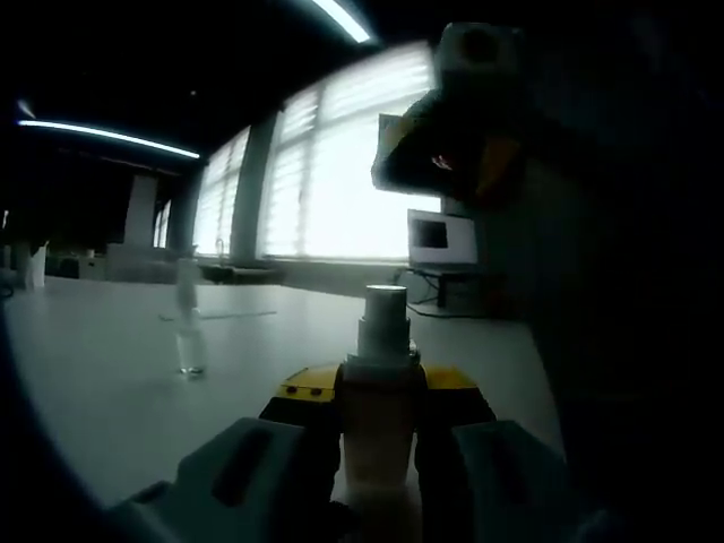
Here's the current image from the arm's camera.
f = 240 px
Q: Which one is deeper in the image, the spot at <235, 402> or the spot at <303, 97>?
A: The spot at <303, 97>
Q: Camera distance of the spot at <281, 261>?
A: Approx. 1.9 m
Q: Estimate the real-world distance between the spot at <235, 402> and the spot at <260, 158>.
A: Approx. 2.8 m
